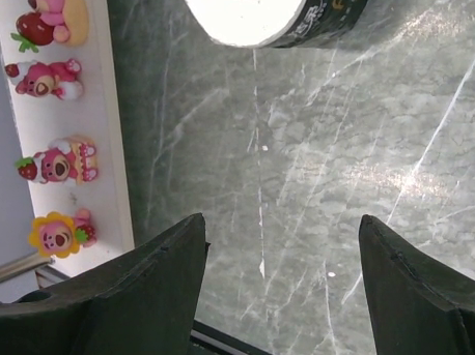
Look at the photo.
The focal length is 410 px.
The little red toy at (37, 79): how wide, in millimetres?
31 mm
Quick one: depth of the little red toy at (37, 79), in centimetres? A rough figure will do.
40 cm
